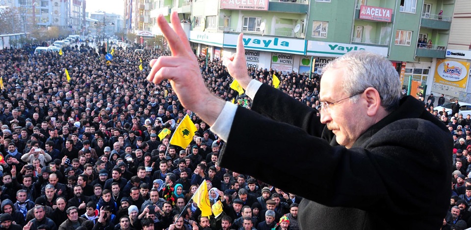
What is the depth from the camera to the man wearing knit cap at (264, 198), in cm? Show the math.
Edges: (269, 188), (259, 204)
Physical size across the line of sight ≈ 35.4 cm
Apparent size = √((269 − 259)² + (204 − 188)²) = 19 px
Focal length ≈ 400 px
Distance = focal length × physical size / apparent size = 400 × 35.4 / 19 = 745.3 cm
